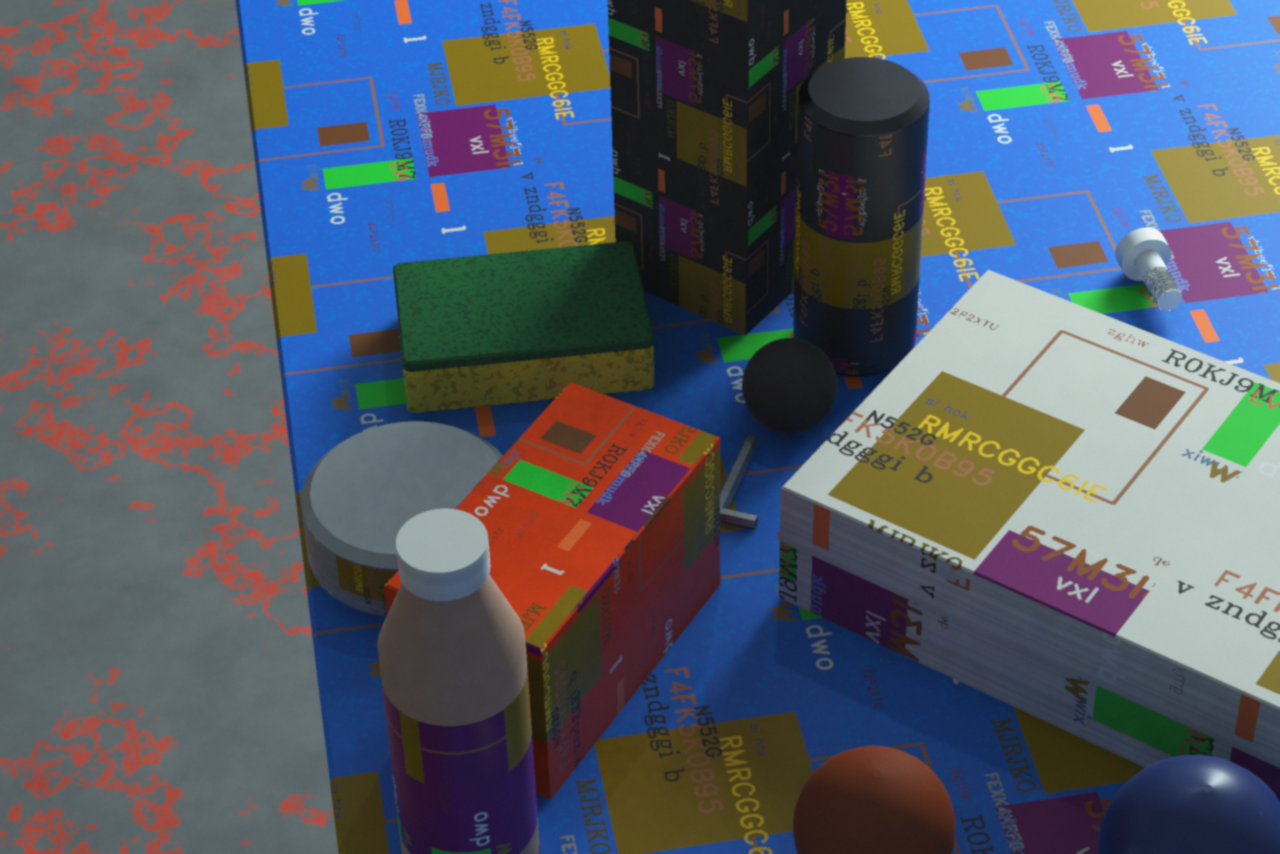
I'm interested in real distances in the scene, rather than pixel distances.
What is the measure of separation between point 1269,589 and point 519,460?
27.9 cm

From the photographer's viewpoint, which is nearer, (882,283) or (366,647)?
(366,647)

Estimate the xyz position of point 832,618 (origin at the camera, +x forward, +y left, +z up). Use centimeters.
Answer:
(109.7, -7.5, -7.4)

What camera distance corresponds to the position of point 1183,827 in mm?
938

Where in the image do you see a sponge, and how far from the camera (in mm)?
(522, 326), 1191 mm

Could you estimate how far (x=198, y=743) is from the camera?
6.506 feet

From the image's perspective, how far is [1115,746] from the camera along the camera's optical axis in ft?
3.42

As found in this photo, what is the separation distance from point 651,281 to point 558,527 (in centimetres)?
24.5

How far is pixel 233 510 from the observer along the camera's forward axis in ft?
7.09

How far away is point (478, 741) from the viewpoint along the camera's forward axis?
946 millimetres

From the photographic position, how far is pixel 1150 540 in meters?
1.04

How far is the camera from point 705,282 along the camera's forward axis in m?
1.23

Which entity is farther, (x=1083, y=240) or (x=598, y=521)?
(x=1083, y=240)

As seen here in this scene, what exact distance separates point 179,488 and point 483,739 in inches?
50.09

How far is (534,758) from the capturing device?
1023mm

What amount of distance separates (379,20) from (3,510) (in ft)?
2.85

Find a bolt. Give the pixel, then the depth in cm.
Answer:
(1149, 265), 123.5 cm

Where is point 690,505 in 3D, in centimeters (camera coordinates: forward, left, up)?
(105.9, -1.9, -2.9)

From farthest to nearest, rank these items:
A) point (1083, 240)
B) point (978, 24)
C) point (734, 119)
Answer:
point (978, 24) → point (1083, 240) → point (734, 119)
